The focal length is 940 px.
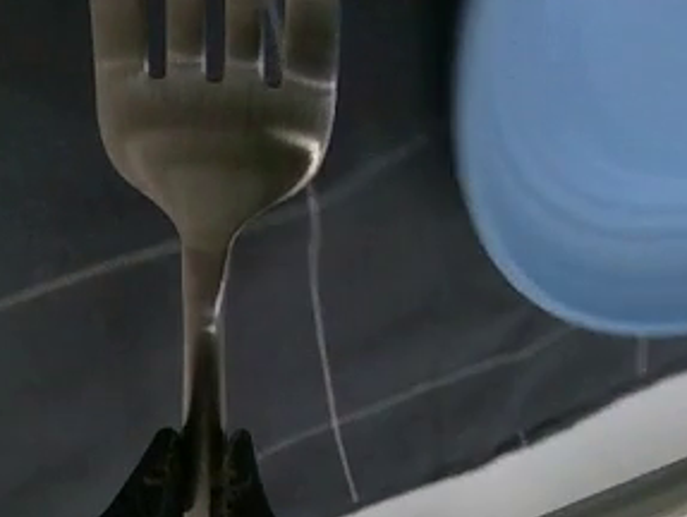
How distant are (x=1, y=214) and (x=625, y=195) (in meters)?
0.142

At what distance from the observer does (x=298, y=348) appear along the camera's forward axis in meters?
0.229

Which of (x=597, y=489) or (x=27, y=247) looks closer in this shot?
(x=27, y=247)

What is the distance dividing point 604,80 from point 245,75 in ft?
0.365

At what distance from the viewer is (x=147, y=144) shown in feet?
0.378

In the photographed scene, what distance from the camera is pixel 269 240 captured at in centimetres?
19.9

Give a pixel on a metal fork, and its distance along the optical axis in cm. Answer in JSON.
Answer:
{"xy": [219, 151], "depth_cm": 11.7}

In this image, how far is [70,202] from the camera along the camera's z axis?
0.563 ft

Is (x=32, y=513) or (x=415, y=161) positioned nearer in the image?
(x=415, y=161)

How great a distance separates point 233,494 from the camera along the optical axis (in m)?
0.111

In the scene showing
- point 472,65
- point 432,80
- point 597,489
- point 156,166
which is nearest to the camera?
point 156,166

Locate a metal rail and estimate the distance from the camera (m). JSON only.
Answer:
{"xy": [671, 487], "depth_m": 0.406}

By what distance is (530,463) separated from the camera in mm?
340

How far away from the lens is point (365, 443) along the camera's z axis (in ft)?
0.880

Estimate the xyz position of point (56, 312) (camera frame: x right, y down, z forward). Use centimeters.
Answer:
(-5.9, 1.1, 18.9)

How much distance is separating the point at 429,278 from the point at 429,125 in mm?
48

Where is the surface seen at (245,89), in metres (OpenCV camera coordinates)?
(-0.012, -0.020, 0.115)

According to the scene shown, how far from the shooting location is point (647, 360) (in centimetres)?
29.4
